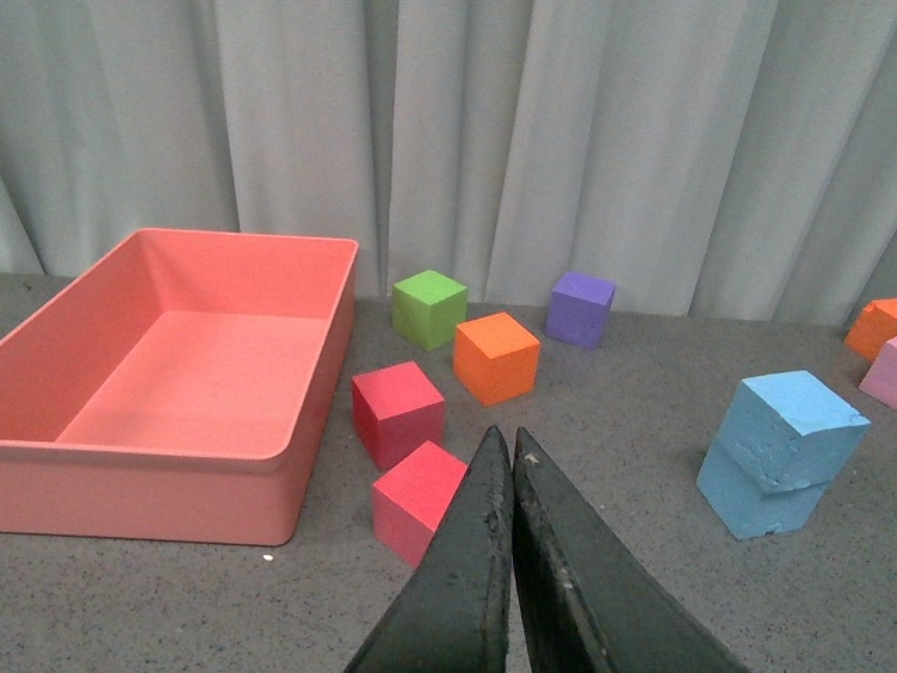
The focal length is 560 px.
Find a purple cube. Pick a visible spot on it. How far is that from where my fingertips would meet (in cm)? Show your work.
Where the fingertips would meet: at (504, 446), depth ≈ 10.2 cm
Purple cube: at (580, 297), depth ≈ 62.2 cm
Ahead = object depth − fingertip depth = 62.2 − 10.2 = 52.0 cm
Right of the fingertips ≈ 13.8 cm
Down from the fingertips ≈ -7.0 cm
Total distance = √(ahead² + right² + down²) = √(52.0² + 13.8² + (-7.0)²) = 54.3 cm
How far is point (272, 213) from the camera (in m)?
0.67
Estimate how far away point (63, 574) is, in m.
0.38
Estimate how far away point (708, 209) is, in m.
0.65
